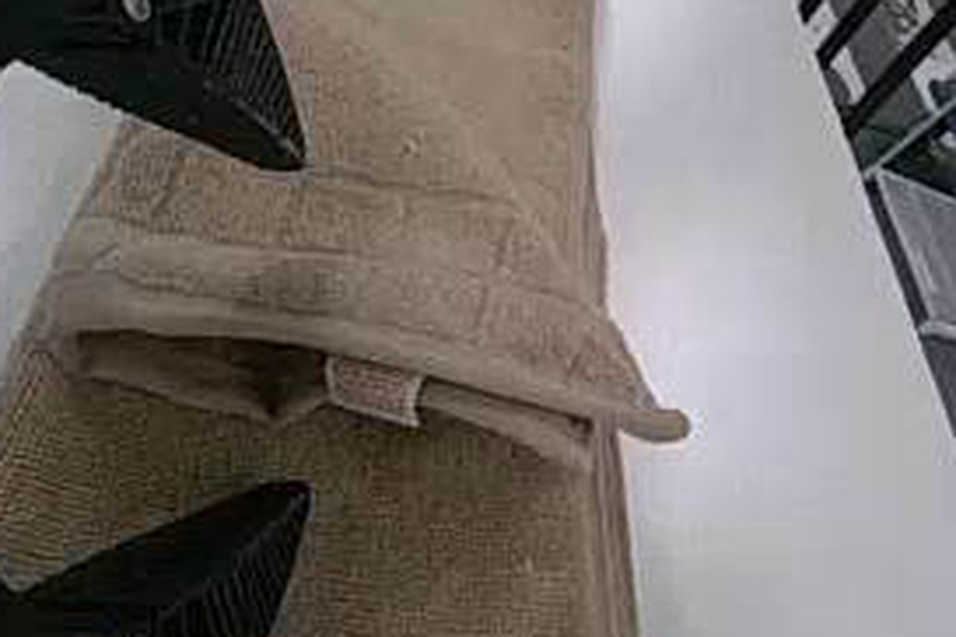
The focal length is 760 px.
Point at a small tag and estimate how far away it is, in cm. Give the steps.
Position in the image: (372, 386)
Edges: (326, 378), (415, 400)
Apparent span = sqrt((415 - 326)^2 + (400 - 378)^2) = 92 px
Actual span ≈ 2.4 cm
Distance = focal length * actual span / apparent span = 760 * 2.4 / 92 = 19.8 cm
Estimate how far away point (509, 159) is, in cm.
28.9
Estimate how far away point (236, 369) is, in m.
0.205
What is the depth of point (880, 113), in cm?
247.2
